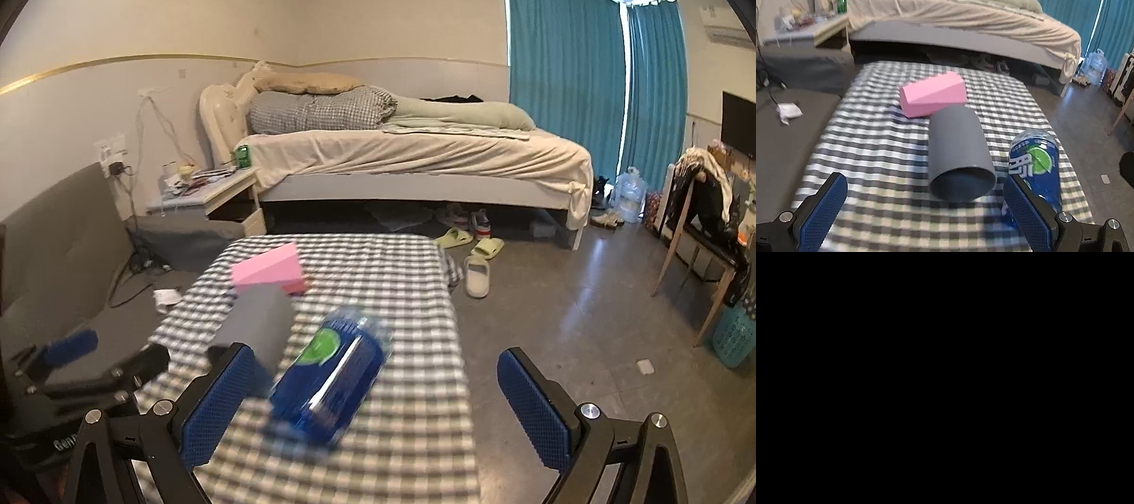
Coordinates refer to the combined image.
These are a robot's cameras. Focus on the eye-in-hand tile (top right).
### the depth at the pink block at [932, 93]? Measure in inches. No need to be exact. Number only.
12

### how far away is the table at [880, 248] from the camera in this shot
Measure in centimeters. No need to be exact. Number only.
16

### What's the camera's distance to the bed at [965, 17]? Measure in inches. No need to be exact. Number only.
47

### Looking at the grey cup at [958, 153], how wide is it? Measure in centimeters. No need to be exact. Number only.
6

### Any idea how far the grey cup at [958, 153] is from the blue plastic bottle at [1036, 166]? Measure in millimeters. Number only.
86

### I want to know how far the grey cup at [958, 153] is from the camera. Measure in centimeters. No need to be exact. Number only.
19

